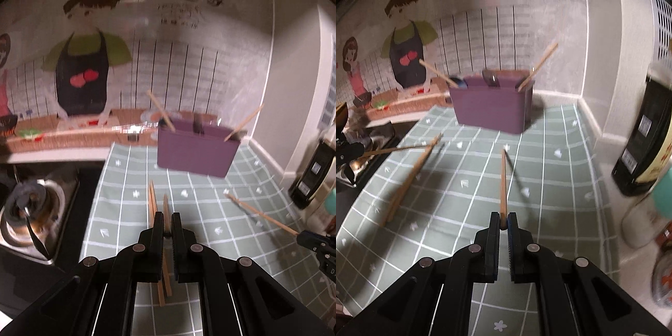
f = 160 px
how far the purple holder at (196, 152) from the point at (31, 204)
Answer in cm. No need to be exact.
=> ~36cm
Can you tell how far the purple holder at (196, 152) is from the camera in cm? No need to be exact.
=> ~35cm
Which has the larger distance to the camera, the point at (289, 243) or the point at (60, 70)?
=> the point at (60, 70)
